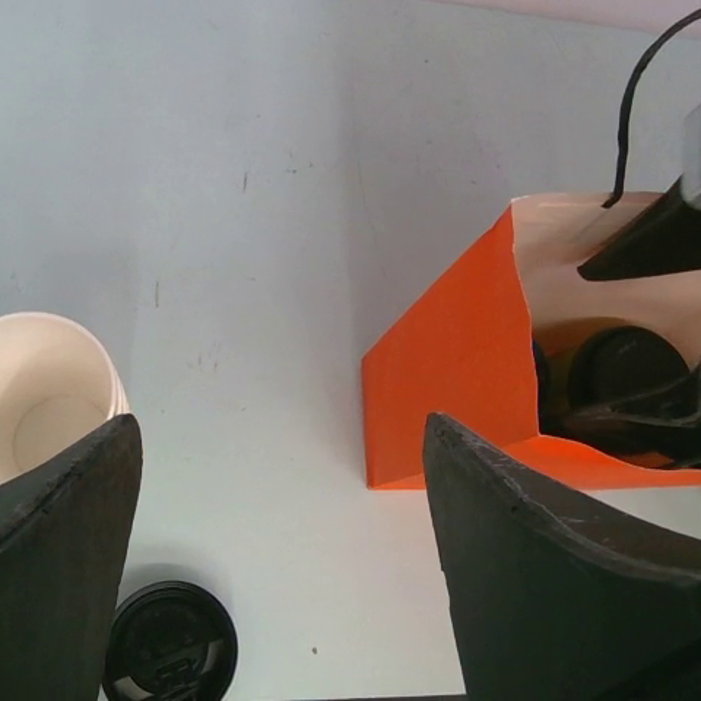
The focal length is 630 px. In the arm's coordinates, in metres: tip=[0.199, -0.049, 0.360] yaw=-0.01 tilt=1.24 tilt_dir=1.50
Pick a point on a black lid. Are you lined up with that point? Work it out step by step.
Black lid: at (170, 660)
Spot straight below the gripper: (214, 535)
Offset right in the image ≈ -0.029 m
Offset up in the image ≈ -0.084 m
Image right, in the arm's axes = (cos(yaw), sin(yaw)) = (cos(-0.01), sin(-0.01)) = (1.000, -0.010)
Image up, in the arm's axes = (-sin(yaw), cos(yaw)) = (0.010, 1.000)
Move = offset right × image right + offset up × image up = -0.029 × (1.000, -0.010) + (-0.084) × (0.010, 1.000) = (-0.030, -0.084) m
Goal = tip + move = (0.199, -0.049) + (-0.030, -0.084) = (0.169, -0.133) m
Length of the move = √((-0.030)² + (-0.084)²) = 0.089 m
Lined up (within 0.02 m)? 0.089 ≥ 0.02, so no
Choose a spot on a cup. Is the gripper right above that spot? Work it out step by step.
Cup: at (24, 393)
Spot straight below the gripper: (214, 535)
Offset right in the image ≈ -0.123 m
Offset up in the image ≈ 0.073 m
Image right, in the arm's axes = (cos(yaw), sin(yaw)) = (cos(-0.01), sin(-0.01)) = (1.000, -0.010)
Image up, in the arm's axes = (-sin(yaw), cos(yaw)) = (0.010, 1.000)
Move = offset right × image right + offset up × image up = -0.123 × (1.000, -0.010) + 0.073 × (0.010, 1.000) = (-0.122, 0.074) m
Goal = tip + move = (0.199, -0.049) + (-0.122, 0.074) = (0.077, 0.025) m
Length of the move = √((-0.122)² + 0.074²) = 0.143 m
Lined up (within 0.02 m)? 0.143 ≥ 0.02, so no
